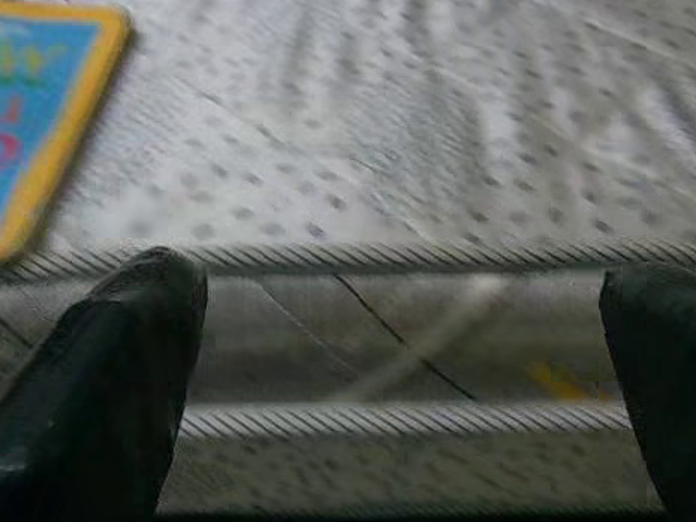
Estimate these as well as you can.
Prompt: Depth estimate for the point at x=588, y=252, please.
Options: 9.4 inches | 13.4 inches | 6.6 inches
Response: 9.4 inches

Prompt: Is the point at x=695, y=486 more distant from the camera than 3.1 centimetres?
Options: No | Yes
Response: Yes

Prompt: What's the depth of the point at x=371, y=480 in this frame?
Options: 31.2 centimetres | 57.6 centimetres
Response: 31.2 centimetres

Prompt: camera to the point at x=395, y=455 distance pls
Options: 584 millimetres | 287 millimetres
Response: 287 millimetres

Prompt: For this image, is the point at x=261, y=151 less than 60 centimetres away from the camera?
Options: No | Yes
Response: Yes

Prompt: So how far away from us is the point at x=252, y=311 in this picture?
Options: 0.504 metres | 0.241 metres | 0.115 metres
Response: 0.241 metres

